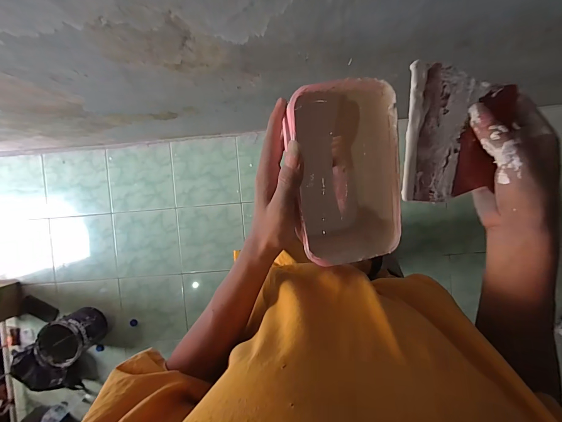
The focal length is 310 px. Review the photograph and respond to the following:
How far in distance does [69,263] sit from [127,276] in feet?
0.864

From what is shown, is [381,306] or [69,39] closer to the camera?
[381,306]

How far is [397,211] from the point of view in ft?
1.124

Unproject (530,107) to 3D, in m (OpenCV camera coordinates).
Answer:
(0.235, -0.097, 0.292)

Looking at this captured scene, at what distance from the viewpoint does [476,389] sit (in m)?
0.215

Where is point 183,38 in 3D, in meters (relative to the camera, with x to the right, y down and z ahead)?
(-0.181, -0.319, 0.572)

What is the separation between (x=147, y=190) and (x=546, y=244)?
4.594 ft

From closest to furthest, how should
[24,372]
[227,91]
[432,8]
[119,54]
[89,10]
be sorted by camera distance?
[89,10] < [432,8] < [119,54] < [227,91] < [24,372]

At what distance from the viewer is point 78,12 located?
0.475 meters

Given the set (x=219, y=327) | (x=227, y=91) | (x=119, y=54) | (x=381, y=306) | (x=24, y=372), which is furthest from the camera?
(x=24, y=372)

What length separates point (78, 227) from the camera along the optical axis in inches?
57.03

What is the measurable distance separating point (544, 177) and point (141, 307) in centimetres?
149.8

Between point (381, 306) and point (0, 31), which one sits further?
point (0, 31)

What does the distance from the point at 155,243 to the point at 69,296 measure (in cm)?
46.4

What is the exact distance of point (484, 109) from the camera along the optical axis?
284 millimetres

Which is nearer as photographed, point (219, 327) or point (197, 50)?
point (219, 327)

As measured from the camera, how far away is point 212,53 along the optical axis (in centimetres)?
63.9

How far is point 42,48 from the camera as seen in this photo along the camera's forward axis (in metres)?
0.581

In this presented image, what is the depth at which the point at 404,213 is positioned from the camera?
1308mm

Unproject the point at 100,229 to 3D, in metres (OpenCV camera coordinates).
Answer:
(-0.816, 0.083, 1.403)

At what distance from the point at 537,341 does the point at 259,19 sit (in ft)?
1.948

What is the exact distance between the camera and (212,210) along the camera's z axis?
4.451ft

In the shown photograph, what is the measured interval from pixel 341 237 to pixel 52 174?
5.049 feet
